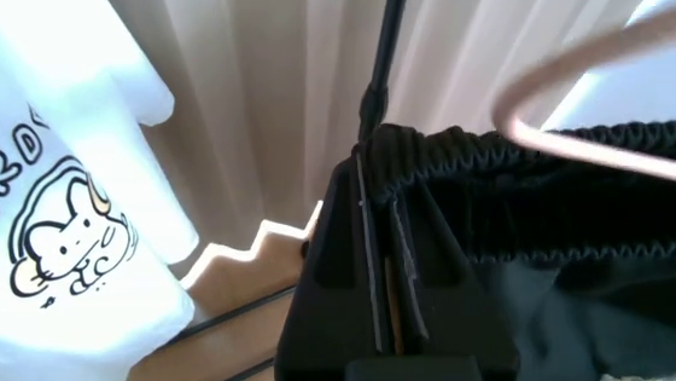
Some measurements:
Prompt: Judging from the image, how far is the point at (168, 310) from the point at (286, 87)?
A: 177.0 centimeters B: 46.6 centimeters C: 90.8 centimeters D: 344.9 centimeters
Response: B

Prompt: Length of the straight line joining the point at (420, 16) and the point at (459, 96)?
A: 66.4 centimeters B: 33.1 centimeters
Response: B

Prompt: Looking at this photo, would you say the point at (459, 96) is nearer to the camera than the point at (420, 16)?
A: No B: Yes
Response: A

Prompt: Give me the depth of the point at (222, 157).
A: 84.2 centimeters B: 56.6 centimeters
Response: A

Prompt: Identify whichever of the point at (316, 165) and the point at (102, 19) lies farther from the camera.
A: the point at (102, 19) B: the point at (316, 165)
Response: B

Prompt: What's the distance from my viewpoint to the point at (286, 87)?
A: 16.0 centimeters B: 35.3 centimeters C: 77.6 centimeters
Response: C

